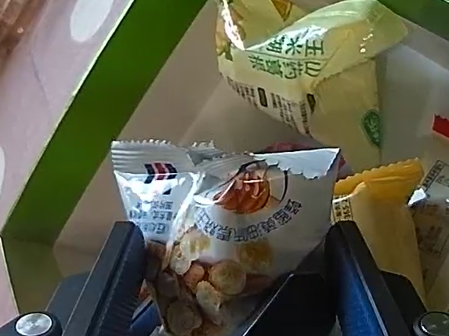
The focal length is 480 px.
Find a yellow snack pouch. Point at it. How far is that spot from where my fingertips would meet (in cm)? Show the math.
Where the fingertips would meet: pixel (237, 241), depth ≈ 12.9 cm
Yellow snack pouch: pixel (300, 65), depth ≈ 16.4 cm
Forward = object depth - fingertip depth = 16.4 - 12.9 = 3.5 cm
Right of the fingertips ≈ 2.2 cm
Down from the fingertips ≈ -5.1 cm
Distance = sqrt(forward^2 + right^2 + down^2) = sqrt(3.5^2 + 2.2^2 + (-5.1)^2) = 6.6 cm
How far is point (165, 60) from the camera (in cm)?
23.8
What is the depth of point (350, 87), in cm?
18.0
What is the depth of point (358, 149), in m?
0.184
